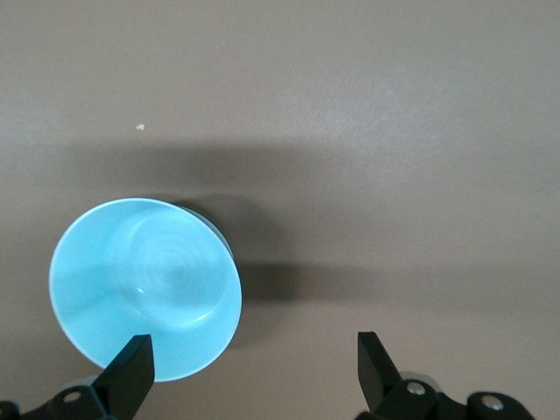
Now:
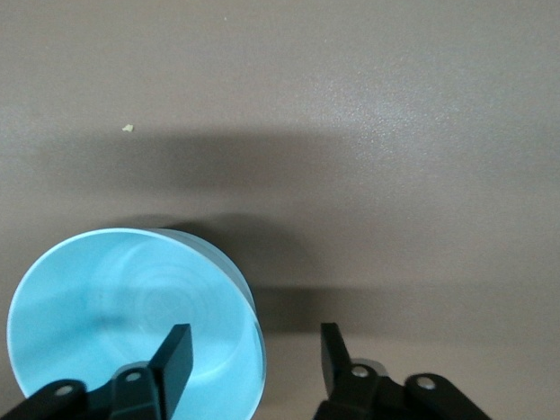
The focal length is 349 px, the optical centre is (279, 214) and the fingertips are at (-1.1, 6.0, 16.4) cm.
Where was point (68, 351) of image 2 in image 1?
[96, 308]
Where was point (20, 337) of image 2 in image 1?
[60, 298]
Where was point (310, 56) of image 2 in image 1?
[303, 67]
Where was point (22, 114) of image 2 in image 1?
[57, 113]
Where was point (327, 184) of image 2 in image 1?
[314, 184]
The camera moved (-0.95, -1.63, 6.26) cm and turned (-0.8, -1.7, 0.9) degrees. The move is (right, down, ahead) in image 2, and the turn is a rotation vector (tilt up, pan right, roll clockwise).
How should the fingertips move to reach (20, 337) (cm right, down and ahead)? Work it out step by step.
Same point in image 1: (60, 298)
Lens distortion: small
Without the rotation = (60, 298) rotated by (0.8, 1.7, -0.9) degrees = (76, 295)
Parallax in x = 76 - 20 = 56 px
Pixels from centre = 76 - 279 = -203 px
Depth = (focal length · move right - pixels from centre · move ahead) / parallax = (349 · (-0.95) - (-203) · 6.26) / 56 = (-331.55 - (-1270.78)) / 56 = 939.23 / 56 = 16.8 cm
Right of the camera ≈ -12.6 cm
Down from the camera ≈ 6.0 cm
From the fingertips = (right, down, depth) - fingertips = (-12.6, 6.0, 16.8) - (-1.1, 6.0, 16.4) = (-11.5, 0.0, 0.4) cm
Is that point where the fingertips would close? no
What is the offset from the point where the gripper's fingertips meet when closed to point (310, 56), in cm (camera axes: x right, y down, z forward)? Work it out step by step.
Same point in image 1: (303, 67)
Lens distortion: small
Without the rotation = (303, 67) rotated by (0.8, 1.7, -0.9) degrees = (311, 60)
Parallax in y = 60 - 56 = 4 px, too small to triangulate
Depth by eye ≈ 17.1 cm
Right of the camera = (x - centre x) · depth / focal length = (310 - 279) · 17.1 / 349 = 1.5 cm
Down from the camera = (y - centre y) · depth / focal length = (56 - 214) · 17.1 / 349 = -7.7 cm
From the fingertips = (right, down, depth) - fingertips = (1.5, -7.7, 17.1) - (-1.1, 6.0, 16.4) = (2.6, -13.7, 0.7) cm
Is that point where the fingertips would close? no
